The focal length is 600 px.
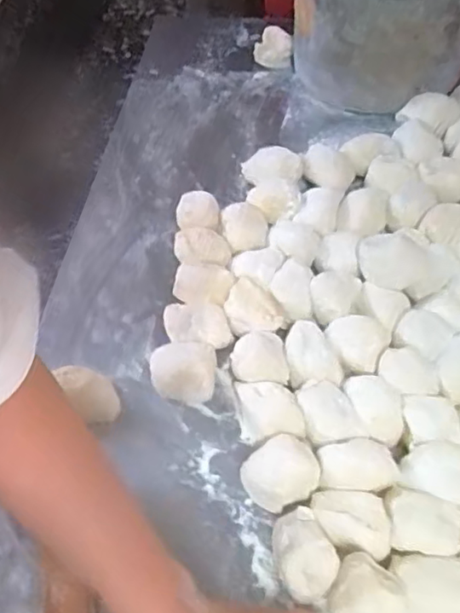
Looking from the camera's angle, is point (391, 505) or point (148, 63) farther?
point (148, 63)

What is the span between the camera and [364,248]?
1.734 ft

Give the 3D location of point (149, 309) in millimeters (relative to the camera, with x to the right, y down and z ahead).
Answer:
(-76, 2, 562)

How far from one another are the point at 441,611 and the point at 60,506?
247mm

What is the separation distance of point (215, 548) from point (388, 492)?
0.13 meters

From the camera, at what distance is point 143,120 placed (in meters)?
0.72

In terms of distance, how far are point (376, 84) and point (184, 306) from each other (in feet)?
1.08

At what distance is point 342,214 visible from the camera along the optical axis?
22.11 inches

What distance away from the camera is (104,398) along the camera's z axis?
19.40 inches

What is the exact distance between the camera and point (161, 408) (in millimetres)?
503

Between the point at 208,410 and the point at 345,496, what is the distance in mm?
133

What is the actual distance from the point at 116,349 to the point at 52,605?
0.728ft

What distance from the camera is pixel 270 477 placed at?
429mm

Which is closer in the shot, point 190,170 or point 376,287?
point 376,287

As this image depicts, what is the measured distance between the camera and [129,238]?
0.61 meters

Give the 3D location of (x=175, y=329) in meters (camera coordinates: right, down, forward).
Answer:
(-0.048, 0.020, 0.521)

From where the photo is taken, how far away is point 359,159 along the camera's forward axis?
23.97 inches

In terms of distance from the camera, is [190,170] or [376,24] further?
[190,170]

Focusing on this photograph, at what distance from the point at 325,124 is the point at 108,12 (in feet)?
6.76

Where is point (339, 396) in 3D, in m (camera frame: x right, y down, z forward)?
(0.084, 0.069, 0.465)

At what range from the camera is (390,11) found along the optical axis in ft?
1.90

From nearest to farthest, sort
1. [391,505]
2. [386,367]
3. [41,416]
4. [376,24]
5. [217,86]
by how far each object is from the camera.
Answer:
[41,416], [391,505], [386,367], [376,24], [217,86]

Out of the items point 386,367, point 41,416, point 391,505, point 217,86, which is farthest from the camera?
point 217,86
